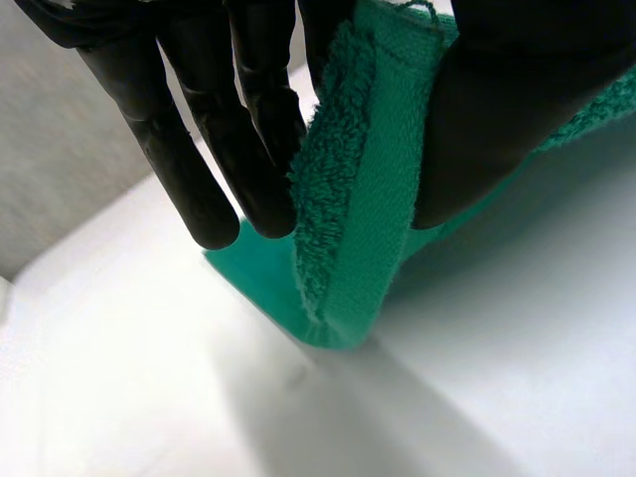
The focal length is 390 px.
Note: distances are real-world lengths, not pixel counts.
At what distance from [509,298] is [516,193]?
0.09 meters

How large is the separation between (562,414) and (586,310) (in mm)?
61

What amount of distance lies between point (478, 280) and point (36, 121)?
2.068ft

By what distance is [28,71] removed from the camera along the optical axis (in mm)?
525

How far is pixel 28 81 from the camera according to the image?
53.1cm

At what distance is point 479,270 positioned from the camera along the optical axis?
0.24m

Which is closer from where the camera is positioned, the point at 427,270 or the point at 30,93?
the point at 427,270

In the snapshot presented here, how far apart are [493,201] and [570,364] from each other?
0.402ft

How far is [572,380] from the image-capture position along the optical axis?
0.19 m

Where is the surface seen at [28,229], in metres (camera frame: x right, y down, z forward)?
(-0.464, -0.020, 0.617)

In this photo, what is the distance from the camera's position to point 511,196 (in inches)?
10.83

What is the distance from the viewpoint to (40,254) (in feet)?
2.10

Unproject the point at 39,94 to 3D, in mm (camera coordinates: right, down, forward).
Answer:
(-394, -207, 544)

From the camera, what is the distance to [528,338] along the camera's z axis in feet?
0.68

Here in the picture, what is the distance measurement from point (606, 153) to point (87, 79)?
0.64 m

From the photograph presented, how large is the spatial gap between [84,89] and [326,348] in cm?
56.4

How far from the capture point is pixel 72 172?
24.00 inches

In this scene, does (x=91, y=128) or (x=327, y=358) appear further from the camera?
(x=91, y=128)

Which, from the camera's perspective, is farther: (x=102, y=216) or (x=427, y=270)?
(x=102, y=216)

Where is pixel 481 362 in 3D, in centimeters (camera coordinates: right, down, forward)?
(8.5, 6.3, 20.4)

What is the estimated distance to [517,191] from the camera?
277mm
